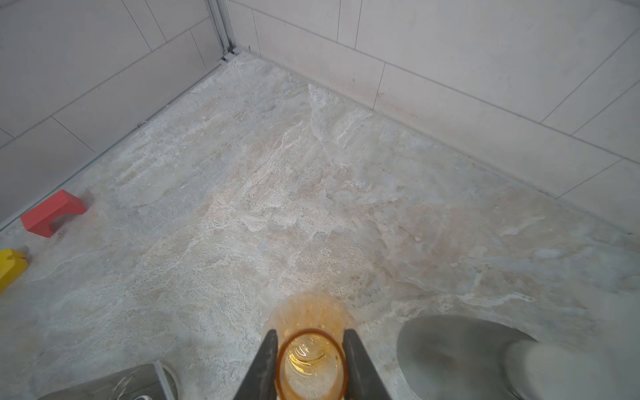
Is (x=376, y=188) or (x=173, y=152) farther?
(x=173, y=152)

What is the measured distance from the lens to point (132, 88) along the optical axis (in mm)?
454

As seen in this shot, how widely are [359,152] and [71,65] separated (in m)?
0.501

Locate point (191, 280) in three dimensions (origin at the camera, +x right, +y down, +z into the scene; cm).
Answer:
(-16.4, 8.8, 30.9)

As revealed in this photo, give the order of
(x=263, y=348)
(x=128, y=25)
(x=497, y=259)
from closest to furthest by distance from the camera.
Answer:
(x=263, y=348)
(x=497, y=259)
(x=128, y=25)

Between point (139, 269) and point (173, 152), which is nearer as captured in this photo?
point (139, 269)

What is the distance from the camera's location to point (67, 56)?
0.364m

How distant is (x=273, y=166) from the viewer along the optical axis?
38.7 cm

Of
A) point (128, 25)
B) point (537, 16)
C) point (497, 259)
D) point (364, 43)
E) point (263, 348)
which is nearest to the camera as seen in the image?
point (263, 348)

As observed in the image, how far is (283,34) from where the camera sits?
0.458 metres

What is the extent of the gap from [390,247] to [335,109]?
0.268 metres

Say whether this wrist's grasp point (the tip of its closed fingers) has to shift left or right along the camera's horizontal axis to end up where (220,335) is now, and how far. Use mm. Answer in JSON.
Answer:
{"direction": "left", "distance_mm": 113}

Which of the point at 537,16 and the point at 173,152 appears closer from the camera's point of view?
the point at 537,16

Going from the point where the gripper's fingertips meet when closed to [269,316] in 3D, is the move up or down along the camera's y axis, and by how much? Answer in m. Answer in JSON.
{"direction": "down", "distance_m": 0.073}

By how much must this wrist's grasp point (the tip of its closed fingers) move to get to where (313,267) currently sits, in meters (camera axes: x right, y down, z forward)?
(0.004, 0.021, 0.216)

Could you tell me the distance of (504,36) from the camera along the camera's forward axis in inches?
10.52

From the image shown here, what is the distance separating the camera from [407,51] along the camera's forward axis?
34.2cm

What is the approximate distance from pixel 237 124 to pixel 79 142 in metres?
0.303

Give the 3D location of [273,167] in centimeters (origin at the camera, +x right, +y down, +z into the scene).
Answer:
(-6.3, -7.1, 38.6)

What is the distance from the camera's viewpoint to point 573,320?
0.891 ft

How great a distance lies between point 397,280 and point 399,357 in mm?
83

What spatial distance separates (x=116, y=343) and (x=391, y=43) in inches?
21.49

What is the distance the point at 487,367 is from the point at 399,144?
0.324 meters

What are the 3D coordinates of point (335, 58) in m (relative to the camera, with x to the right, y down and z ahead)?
(0.049, -0.273, 0.425)

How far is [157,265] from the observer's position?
32.0cm

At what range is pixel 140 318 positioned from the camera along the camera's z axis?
0.955 feet

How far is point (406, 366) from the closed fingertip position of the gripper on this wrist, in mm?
225
